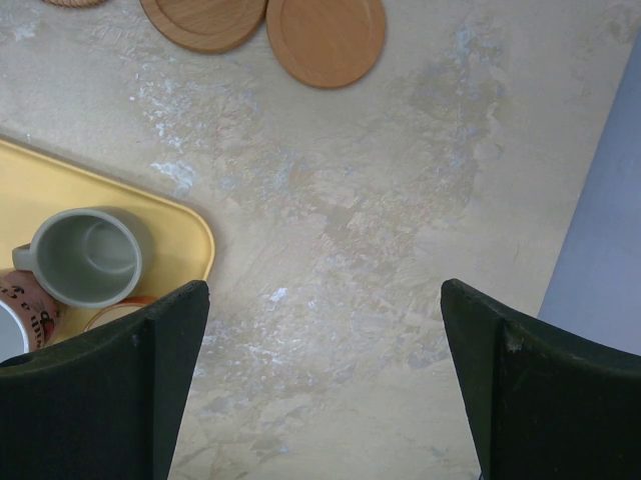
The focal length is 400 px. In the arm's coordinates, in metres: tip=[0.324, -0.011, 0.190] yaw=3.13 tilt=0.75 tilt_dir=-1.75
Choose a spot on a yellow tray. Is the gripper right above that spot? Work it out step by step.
Yellow tray: at (41, 185)
Spot straight below the gripper: (291, 230)
Gap right in the image ≈ -0.183 m
Gap up in the image ≈ 0.037 m
Image right, in the arm's axes = (cos(yaw), sin(yaw)) = (cos(3.13), sin(3.13)) = (-1.000, 0.012)
Image up, in the arm's axes = (-sin(yaw), cos(yaw)) = (-0.012, -1.000)
Move = gap right × image right + gap up × image up = -0.183 × (-1.000, 0.012) + 0.037 × (-0.012, -1.000) = (0.183, -0.039) m
New position = tip + move = (0.324, -0.011) + (0.183, -0.039) = (0.507, -0.050) m
Length of the move = √(0.183² + (-0.039)²) = 0.187 m
Lined up (within 0.02 m)? 0.187 ≥ 0.02, so no
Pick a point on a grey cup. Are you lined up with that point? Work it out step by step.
Grey cup: at (87, 255)
Spot straight below the gripper: (291, 230)
Gap right in the image ≈ -0.154 m
Gap up in the image ≈ -0.015 m
Image right, in the arm's axes = (cos(yaw), sin(yaw)) = (cos(3.13), sin(3.13)) = (-1.000, 0.012)
Image up, in the arm's axes = (-sin(yaw), cos(yaw)) = (-0.012, -1.000)
Move = gap right × image right + gap up × image up = -0.154 × (-1.000, 0.012) + (-0.015) × (-0.012, -1.000) = (0.154, 0.013) m
New position = tip + move = (0.324, -0.011) + (0.154, 0.013) = (0.478, 0.002) m
Length of the move = √(0.154² + 0.013²) = 0.155 m
Lined up (within 0.02 m)? 0.155 ≥ 0.02, so no
